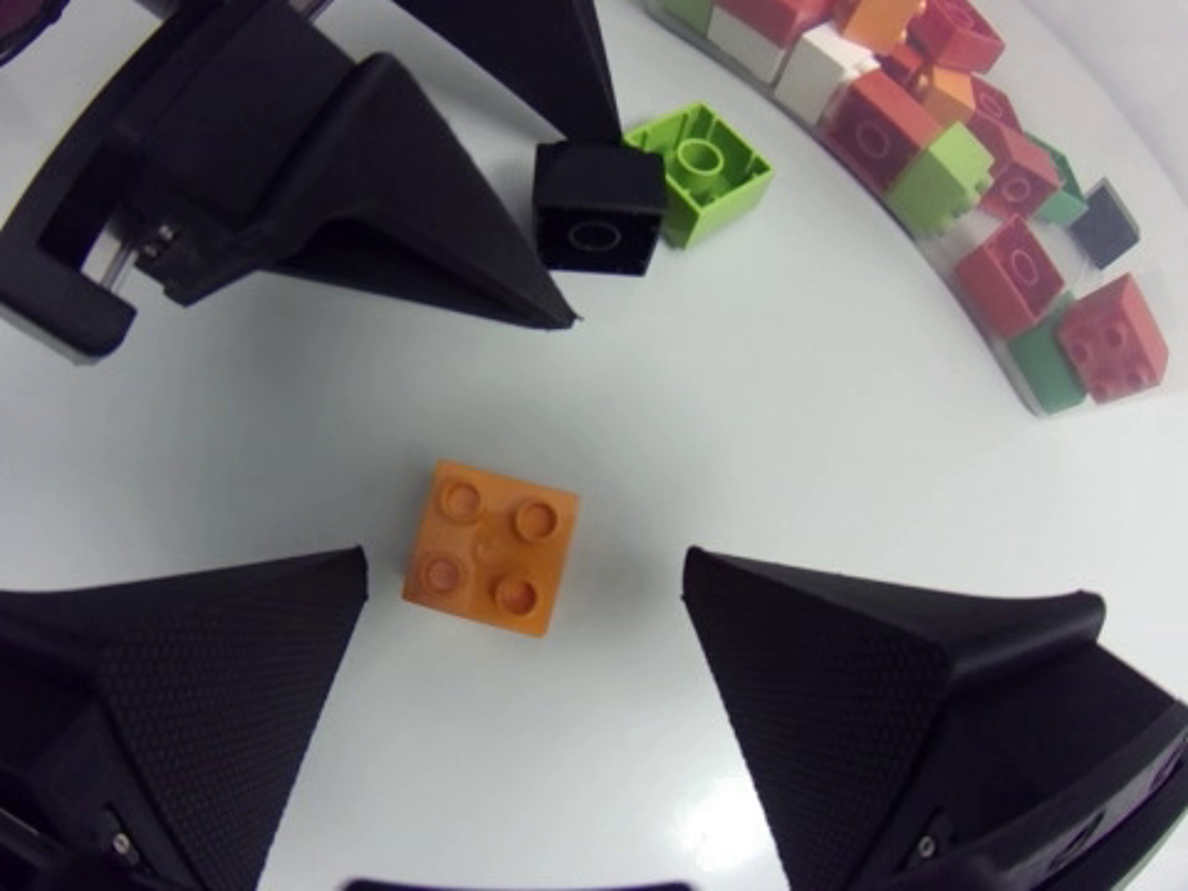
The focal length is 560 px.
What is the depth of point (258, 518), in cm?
13.3
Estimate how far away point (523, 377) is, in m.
0.143
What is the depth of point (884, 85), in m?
0.120
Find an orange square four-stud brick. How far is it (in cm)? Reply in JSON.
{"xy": [488, 548], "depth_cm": 11.4}
